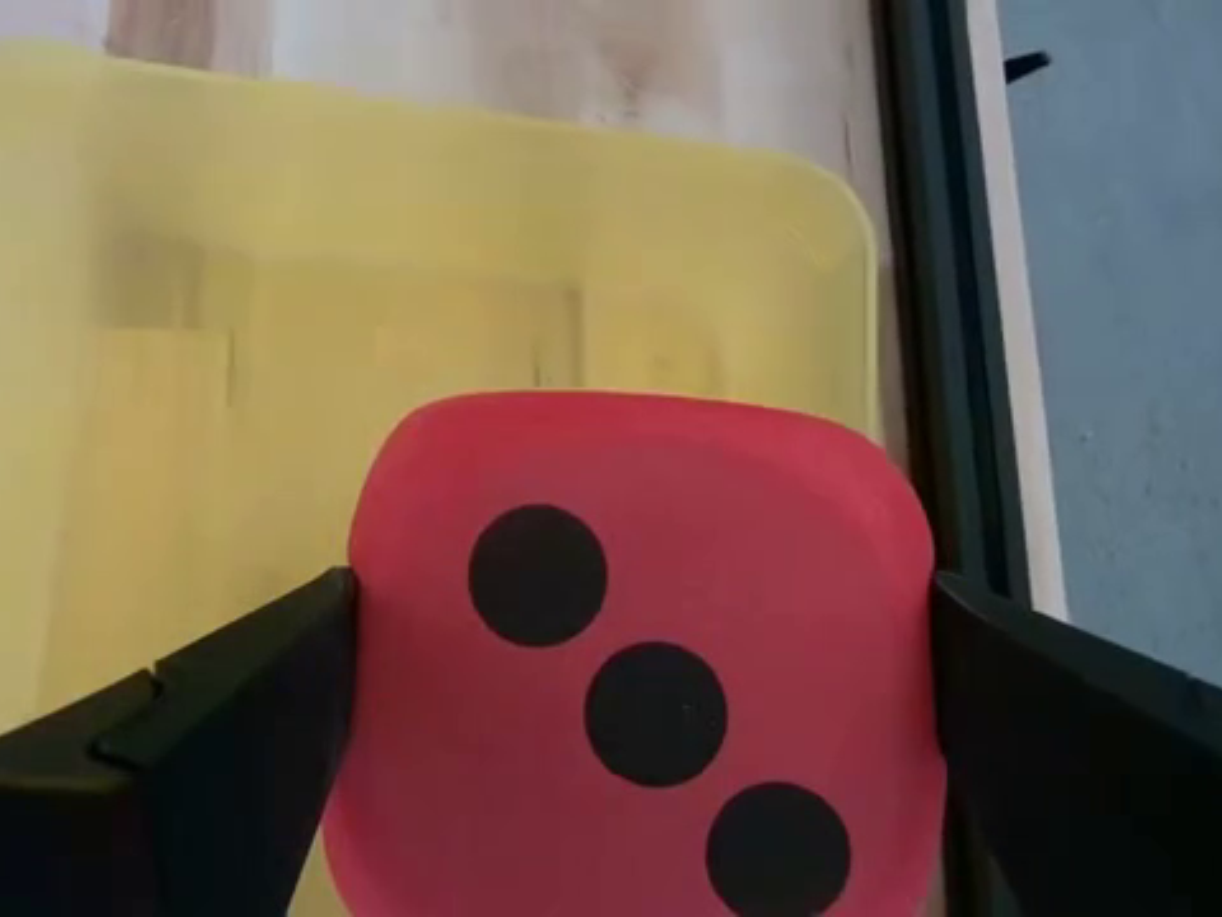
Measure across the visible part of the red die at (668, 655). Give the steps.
Actual size ≈ 6.9 cm
Edges: (360, 655), (927, 655)
Apparent size = 927 - 360 = 567 px
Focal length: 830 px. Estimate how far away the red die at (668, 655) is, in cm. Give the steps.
Distance = focal length · actual size / apparent size = 830 · 6.9 / 567 = 10.1 cm
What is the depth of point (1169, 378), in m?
1.255
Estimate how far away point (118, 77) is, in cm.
15.8
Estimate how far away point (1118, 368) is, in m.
1.243
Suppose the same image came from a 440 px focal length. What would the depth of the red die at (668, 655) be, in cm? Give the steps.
Distance = focal length · actual size / apparent size = 440 · 6.9 / 567 = 5.4 cm
